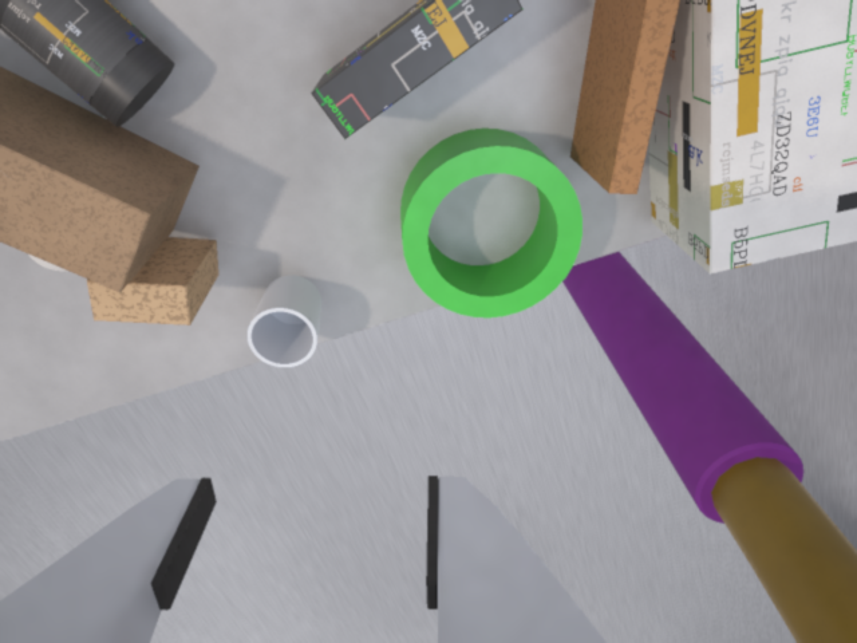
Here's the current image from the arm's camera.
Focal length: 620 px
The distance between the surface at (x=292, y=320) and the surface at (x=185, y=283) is 9.8 cm.
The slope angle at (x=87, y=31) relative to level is 31 deg.
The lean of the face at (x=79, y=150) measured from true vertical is 0 deg.
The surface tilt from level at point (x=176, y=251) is 90 deg.
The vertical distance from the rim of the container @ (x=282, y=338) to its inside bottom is 4.9 cm.
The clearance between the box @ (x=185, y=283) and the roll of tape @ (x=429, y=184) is 11.9 cm.
